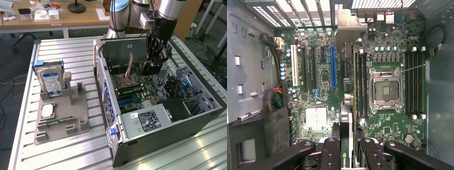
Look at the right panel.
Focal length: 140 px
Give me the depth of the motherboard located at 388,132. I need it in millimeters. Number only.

320

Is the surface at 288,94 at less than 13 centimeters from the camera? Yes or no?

no

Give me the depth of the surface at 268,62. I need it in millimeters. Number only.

267

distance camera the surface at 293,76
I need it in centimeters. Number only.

29

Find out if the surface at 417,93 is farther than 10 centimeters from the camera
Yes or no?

yes

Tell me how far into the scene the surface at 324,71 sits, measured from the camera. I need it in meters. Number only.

0.31

